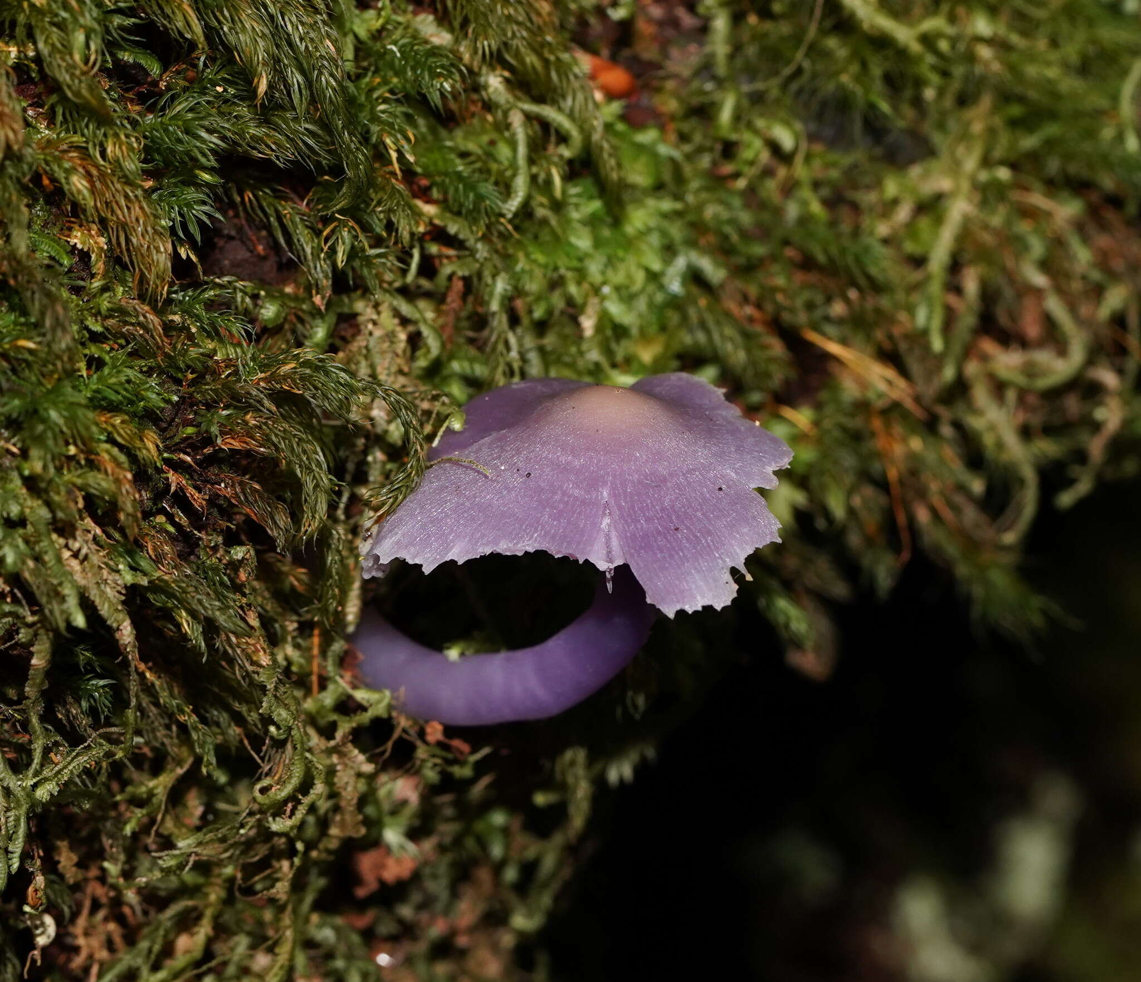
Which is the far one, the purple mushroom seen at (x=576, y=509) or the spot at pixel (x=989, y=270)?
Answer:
the spot at pixel (x=989, y=270)
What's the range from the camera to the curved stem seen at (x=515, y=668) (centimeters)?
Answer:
9.9 centimeters
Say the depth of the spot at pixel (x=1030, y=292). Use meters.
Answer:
0.131 meters
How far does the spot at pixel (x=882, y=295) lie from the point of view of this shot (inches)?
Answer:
4.9 inches
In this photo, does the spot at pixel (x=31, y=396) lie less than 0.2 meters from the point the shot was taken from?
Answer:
yes
